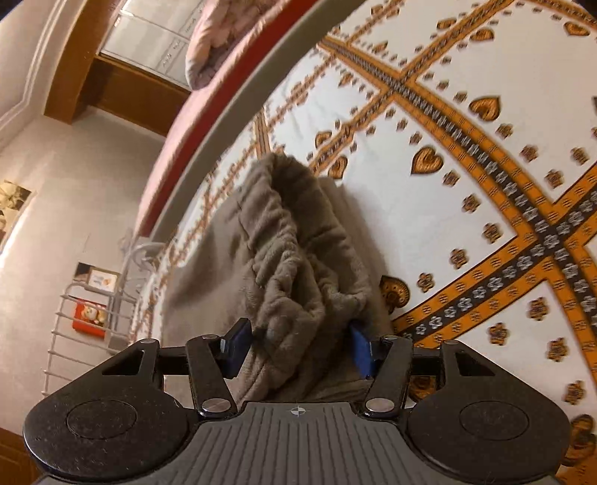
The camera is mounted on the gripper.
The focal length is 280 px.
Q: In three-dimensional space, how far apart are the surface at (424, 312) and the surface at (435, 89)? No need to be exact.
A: 7 inches
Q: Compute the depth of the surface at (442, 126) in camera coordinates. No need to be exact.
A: 7 inches
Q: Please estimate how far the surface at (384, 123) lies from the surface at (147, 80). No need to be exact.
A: 169 inches
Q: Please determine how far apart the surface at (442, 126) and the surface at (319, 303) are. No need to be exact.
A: 6 inches
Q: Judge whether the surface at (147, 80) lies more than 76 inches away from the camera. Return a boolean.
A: true
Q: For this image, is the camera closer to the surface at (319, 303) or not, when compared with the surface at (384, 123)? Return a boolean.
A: true
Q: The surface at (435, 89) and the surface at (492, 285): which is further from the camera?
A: the surface at (435, 89)
